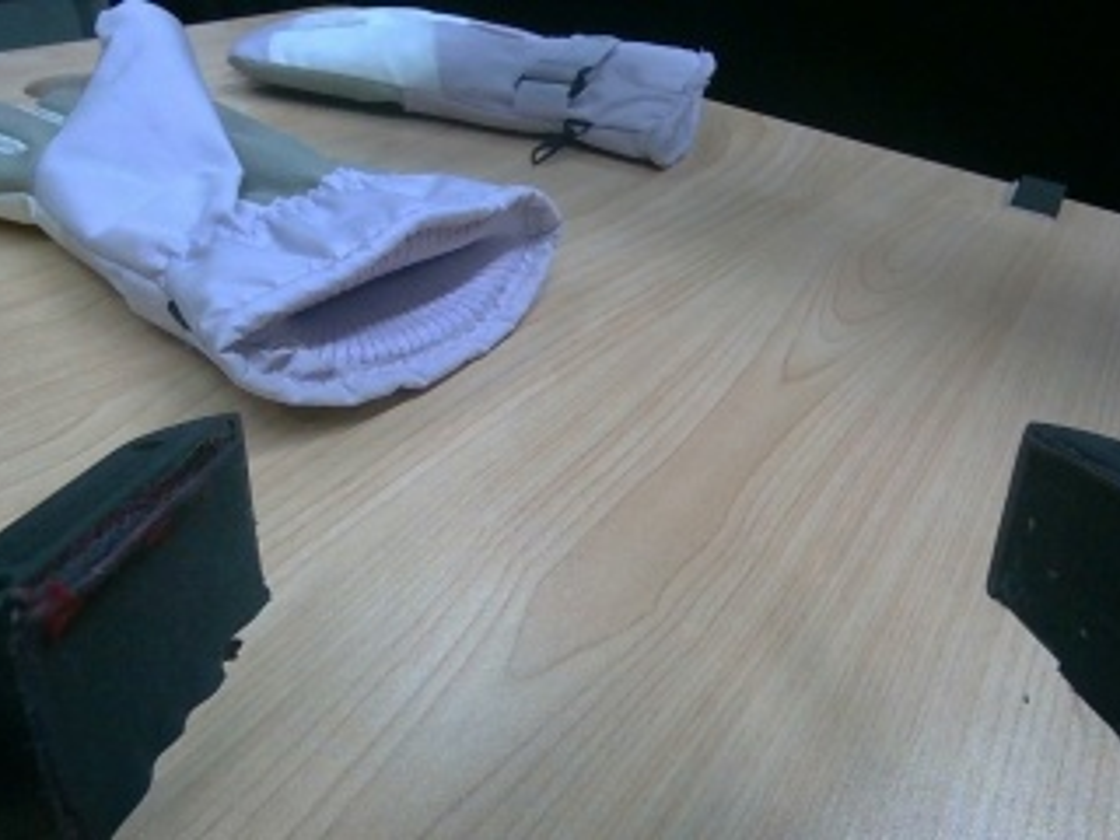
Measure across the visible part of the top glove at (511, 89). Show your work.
Actual size: about 23.5 cm
Edges: (236, 49), (697, 116)
Apparent size = sqrt((697 - 236)^2 + (116 - 49)^2) = 466 px
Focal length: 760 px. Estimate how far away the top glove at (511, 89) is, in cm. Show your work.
Distance = focal length * actual size / apparent size = 760 * 23.5 / 466 = 38.3 cm
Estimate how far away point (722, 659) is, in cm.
15.0
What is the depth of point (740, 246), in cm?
30.0
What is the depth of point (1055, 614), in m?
0.08
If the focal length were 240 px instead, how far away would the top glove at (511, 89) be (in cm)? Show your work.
Distance = focal length * actual size / apparent size = 240 * 23.5 / 466 = 12.1 cm
